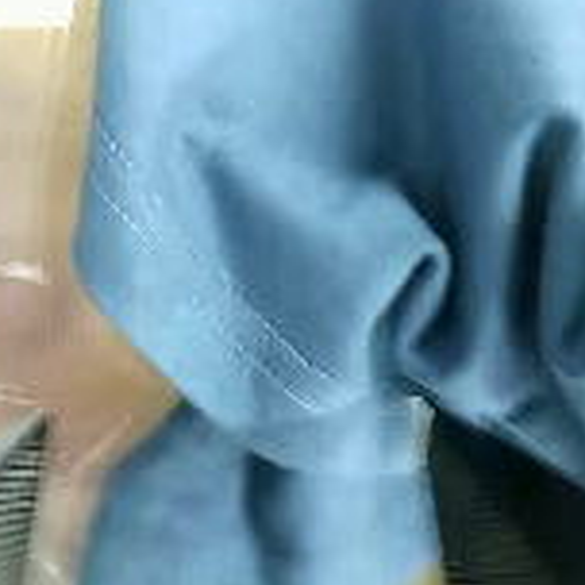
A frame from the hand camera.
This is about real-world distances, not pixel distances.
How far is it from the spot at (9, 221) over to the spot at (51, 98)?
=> 0.022 m
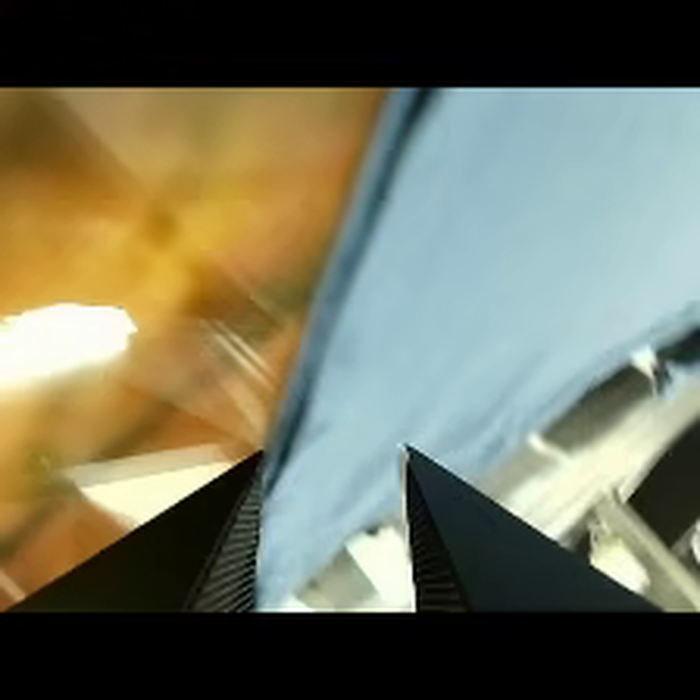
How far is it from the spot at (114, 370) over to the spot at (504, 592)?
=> 0.071 m
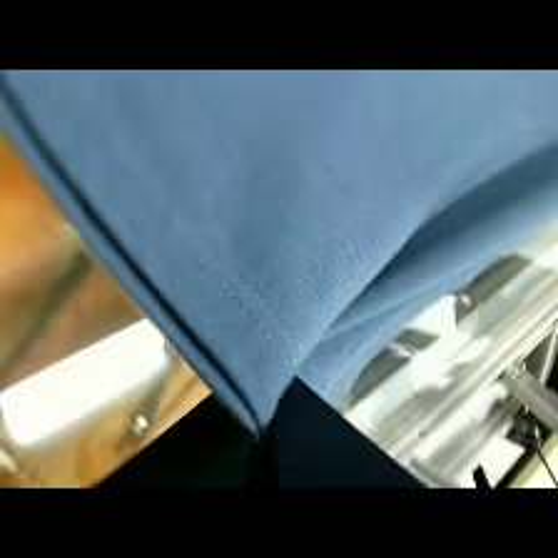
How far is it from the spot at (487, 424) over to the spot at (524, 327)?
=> 0.134 m
